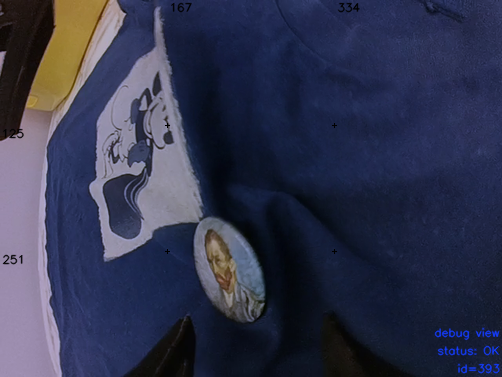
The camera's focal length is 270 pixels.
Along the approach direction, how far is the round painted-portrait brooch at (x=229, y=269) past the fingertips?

Approx. 1.3 centimeters

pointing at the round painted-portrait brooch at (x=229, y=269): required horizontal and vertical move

1.1 centimeters to the left, 2.2 centimeters up

